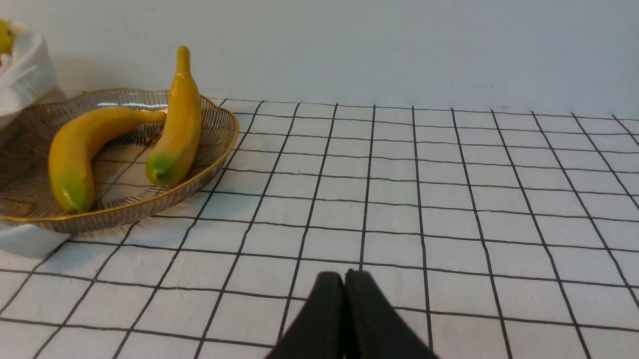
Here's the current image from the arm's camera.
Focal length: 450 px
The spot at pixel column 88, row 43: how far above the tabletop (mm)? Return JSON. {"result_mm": 62}
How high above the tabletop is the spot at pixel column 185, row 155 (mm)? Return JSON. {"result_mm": 25}
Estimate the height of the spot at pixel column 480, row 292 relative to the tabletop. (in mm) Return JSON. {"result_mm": 0}
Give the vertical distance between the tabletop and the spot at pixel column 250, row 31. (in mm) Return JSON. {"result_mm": 87}
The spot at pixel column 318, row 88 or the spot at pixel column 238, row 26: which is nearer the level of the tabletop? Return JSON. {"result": "spot at pixel column 318, row 88"}
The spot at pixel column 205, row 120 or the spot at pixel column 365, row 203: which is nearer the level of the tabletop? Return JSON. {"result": "spot at pixel column 365, row 203"}
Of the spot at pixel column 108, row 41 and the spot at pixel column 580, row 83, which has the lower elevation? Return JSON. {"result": "spot at pixel column 580, row 83"}
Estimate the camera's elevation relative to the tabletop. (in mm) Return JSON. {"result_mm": 243}
